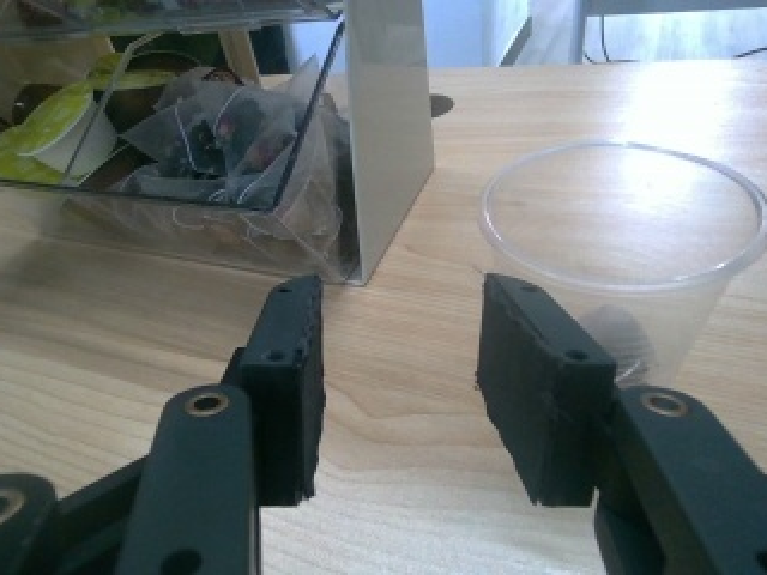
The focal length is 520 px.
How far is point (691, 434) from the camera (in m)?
0.062
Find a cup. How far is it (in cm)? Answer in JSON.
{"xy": [626, 221], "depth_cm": 17.2}
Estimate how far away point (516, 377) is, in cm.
8.6
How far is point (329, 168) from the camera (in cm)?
24.1
